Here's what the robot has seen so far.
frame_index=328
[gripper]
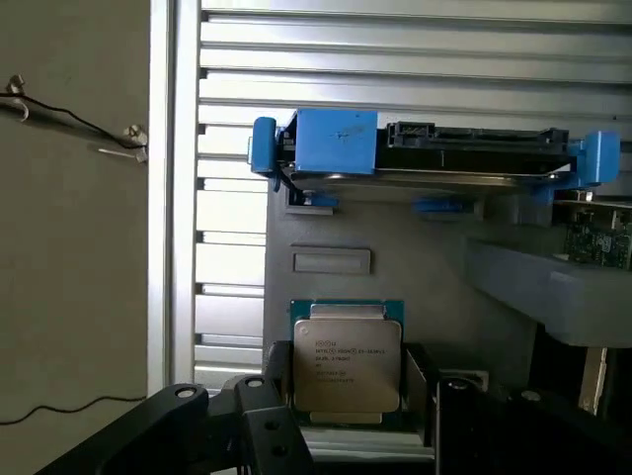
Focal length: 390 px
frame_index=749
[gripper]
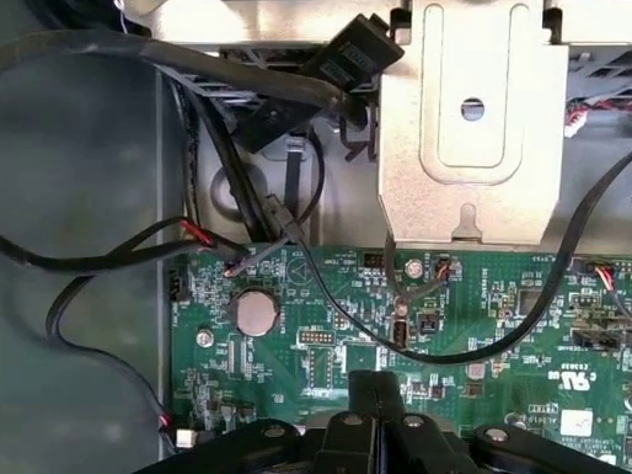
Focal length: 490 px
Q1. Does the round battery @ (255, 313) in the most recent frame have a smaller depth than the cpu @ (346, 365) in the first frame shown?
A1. no

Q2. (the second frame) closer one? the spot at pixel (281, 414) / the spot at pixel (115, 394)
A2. spot at pixel (115, 394)

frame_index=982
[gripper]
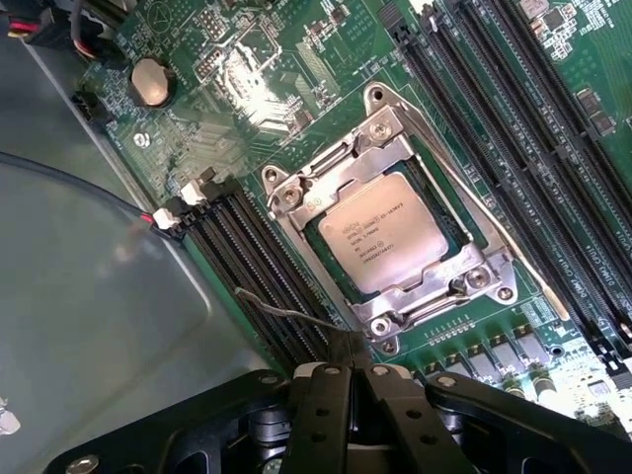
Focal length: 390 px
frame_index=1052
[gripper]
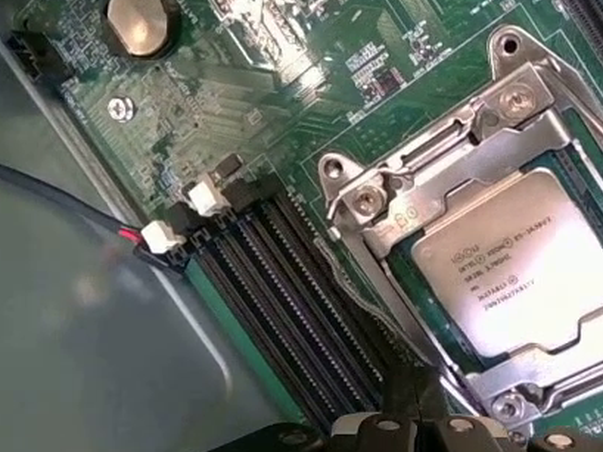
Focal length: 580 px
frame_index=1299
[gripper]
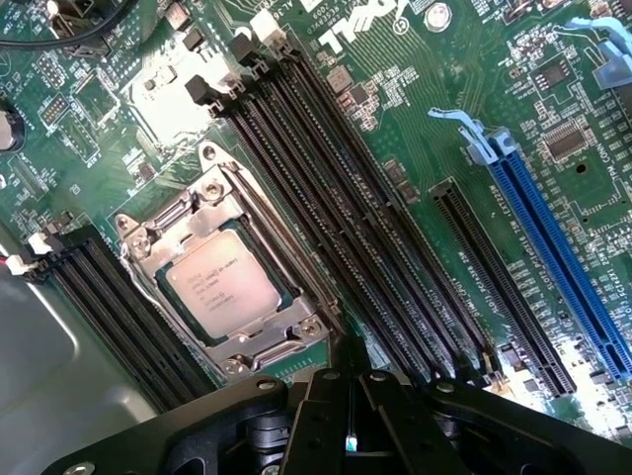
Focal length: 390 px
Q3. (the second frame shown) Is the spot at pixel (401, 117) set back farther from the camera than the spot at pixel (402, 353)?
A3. no

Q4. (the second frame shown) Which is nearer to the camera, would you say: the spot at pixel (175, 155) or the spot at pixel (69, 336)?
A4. spot at pixel (69, 336)

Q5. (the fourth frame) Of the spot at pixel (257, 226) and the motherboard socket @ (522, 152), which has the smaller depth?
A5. motherboard socket @ (522, 152)

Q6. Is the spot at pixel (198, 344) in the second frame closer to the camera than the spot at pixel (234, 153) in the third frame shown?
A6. no

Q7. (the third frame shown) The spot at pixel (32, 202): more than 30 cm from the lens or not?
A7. no

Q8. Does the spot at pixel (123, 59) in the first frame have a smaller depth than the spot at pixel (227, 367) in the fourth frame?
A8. no

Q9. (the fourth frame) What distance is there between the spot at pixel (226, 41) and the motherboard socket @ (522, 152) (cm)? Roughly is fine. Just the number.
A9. 9

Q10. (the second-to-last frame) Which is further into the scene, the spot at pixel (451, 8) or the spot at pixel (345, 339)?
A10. spot at pixel (345, 339)

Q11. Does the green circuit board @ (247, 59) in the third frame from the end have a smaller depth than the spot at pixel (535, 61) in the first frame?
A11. yes

